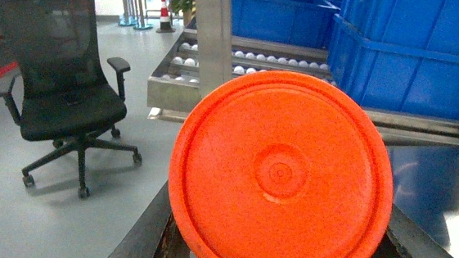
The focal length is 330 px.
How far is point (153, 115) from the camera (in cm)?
80.0
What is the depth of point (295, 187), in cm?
6.8
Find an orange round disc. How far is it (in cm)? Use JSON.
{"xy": [281, 178], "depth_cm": 6.8}
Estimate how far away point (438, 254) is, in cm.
6.4
